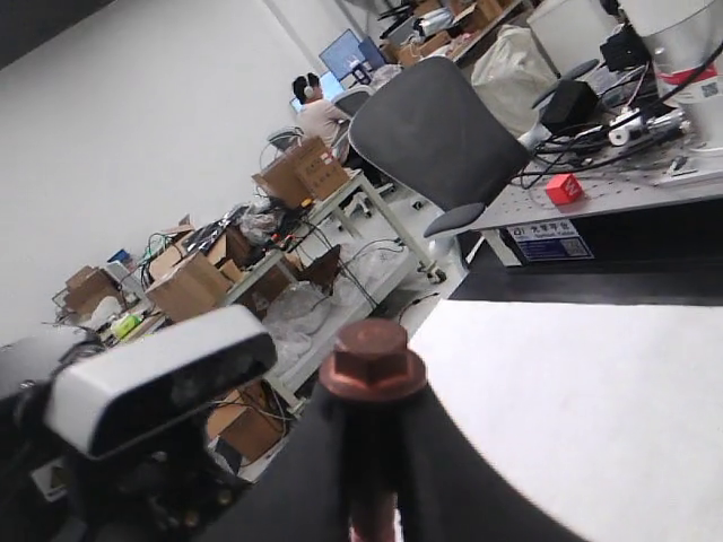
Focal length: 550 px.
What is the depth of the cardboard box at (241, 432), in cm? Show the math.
True span: about 19.9 cm
Opposite edges: (232, 445), (258, 410)
Span in the image = sqrt((258 - 232)^2 + (445 - 410)^2) = 44 px
Depth = focal length * true span / span in the image = 550 * 19.9 / 44 = 248.8 cm
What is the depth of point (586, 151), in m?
0.775
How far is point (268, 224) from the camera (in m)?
2.187
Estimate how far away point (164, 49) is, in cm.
333.6
